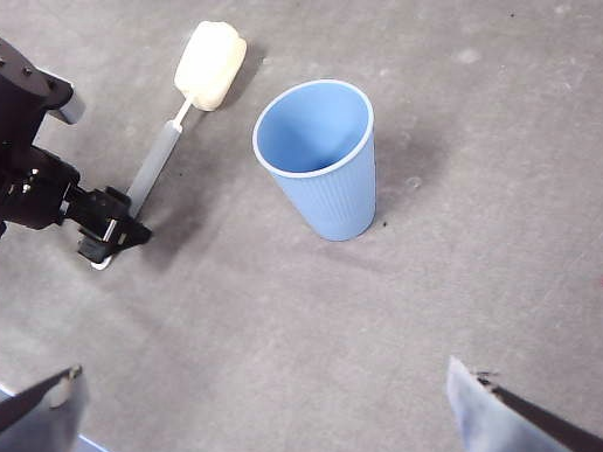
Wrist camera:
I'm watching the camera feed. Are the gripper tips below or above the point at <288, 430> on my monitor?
above
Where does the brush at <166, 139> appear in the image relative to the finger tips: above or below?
above
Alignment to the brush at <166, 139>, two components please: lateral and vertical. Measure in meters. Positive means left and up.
0.106, 0.011
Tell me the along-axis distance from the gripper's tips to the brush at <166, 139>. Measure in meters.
0.428
